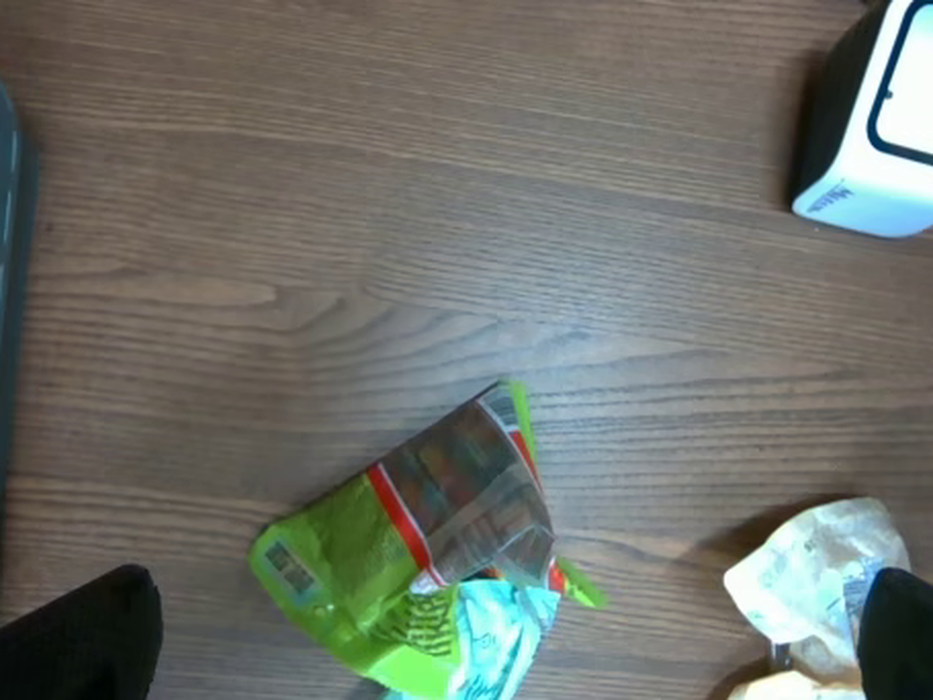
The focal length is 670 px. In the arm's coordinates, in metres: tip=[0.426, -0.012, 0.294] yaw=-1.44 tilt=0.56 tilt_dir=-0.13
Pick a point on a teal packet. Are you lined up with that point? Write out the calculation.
Teal packet: at (504, 610)
Where the gripper would land: (418, 474)
Error right in the image ≈ 0.044 m
Error up in the image ≈ -0.068 m
Image right, in the arm's axes = (cos(yaw), sin(yaw)) = (cos(-1.44), sin(-1.44)) = (0.130, -0.991)
Image up, in the arm's axes = (-sin(yaw), cos(yaw)) = (0.991, 0.130)
Move = error right · image right + error up · image up = 0.044 · (0.130, -0.991) + (-0.068) · (0.991, 0.130) = (-0.062, -0.052) m
Target = tip + move = (0.426, -0.012) + (-0.062, -0.052) = (0.364, -0.064) m
Distance to move = √((-0.062)² + (-0.052)²) = 0.081 m
Lined up (within 0.02 m)? 0.081 ≥ 0.02, so no
